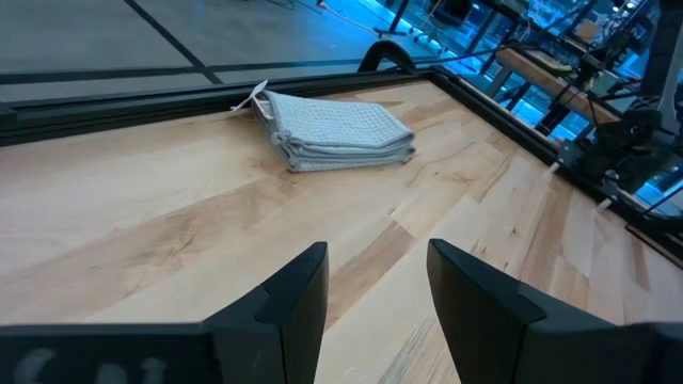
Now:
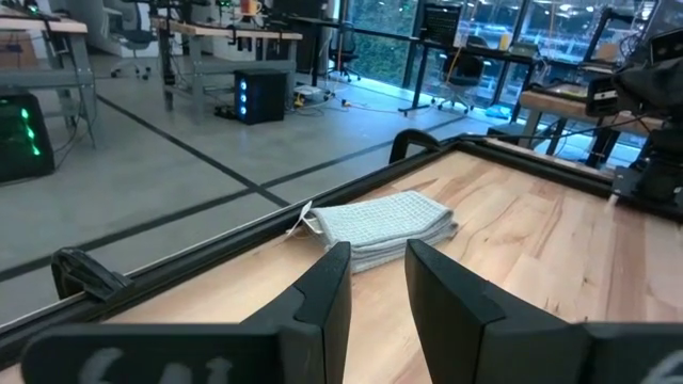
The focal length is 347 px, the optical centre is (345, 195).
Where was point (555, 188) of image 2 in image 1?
[509, 143]
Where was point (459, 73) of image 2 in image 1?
[446, 8]
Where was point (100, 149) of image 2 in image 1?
out of view
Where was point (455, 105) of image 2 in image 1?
[431, 41]
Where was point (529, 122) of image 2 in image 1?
[497, 79]
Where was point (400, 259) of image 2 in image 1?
[349, 170]
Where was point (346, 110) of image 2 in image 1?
[319, 11]
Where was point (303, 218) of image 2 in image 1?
[254, 97]
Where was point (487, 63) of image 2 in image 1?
[475, 6]
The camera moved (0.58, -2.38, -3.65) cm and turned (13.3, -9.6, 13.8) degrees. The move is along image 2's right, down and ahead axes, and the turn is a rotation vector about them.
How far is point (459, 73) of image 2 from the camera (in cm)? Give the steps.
Same point in image 1: (446, 8)
Lens distortion: small
Corrected for the turn = (446, 8) rotated by (-13.3, 9.6, -13.8) degrees = (462, 71)
Disparity in x = 462 - 459 = 3 px, too small to triangulate
Depth by eye ≈ 459.5 cm
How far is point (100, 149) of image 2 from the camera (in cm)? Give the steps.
Same point in image 1: out of view, so can't triangulate
Depth by eye ≈ 257.7 cm
